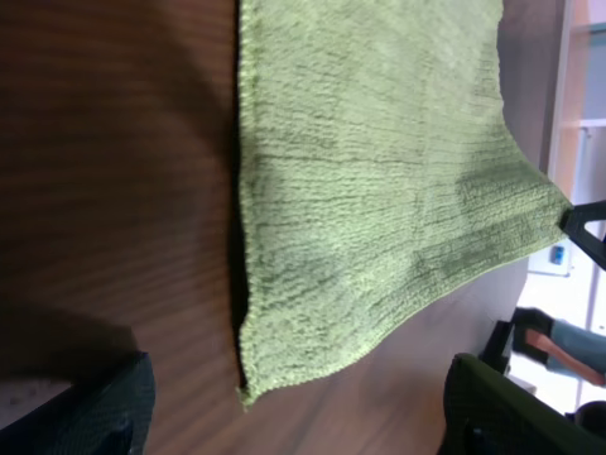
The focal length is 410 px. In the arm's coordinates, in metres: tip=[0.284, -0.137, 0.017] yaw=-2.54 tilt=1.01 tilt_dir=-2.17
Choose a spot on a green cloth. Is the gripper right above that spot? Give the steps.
Green cloth: at (398, 200)
Where the gripper would land: (199, 341)
Offset right in the image ≈ 0.134 m
Offset up in the image ≈ 0.031 m
Image right, in the arm's axes = (cos(yaw), sin(yaw)) = (cos(-2.54), sin(-2.54)) = (-0.824, -0.566)
Image up, in the arm's axes = (-sin(yaw), cos(yaw)) = (0.566, -0.824)
Move = offset right · image right + offset up · image up = 0.134 · (-0.824, -0.566) + 0.031 · (0.566, -0.824) = (-0.093, -0.101) m
Target = tip + move = (0.284, -0.137) + (-0.093, -0.101) = (0.191, -0.238) m
Distance to move = √((-0.093)² + (-0.101)²) = 0.137 m
Lined up (within 0.02 m)? 0.137 ≥ 0.02, so no
